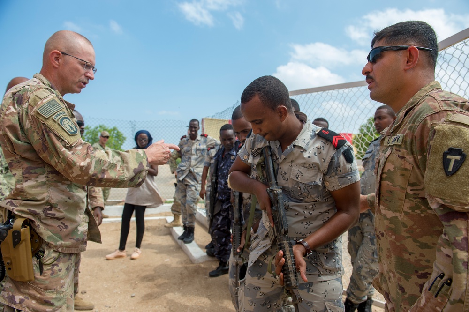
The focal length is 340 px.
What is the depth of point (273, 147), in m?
1.616
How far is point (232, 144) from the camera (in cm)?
308.7
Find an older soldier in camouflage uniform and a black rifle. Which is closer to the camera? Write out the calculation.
Older soldier in camouflage uniform: pixel (191, 175), depth ≈ 421.7 cm
Black rifle: pixel (282, 228), depth ≈ 138.4 cm
Comparison: 138.4 < 421.7
Answer: black rifle
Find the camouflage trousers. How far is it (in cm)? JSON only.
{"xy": [276, 293], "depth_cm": 154.0}
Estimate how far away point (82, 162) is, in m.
1.419
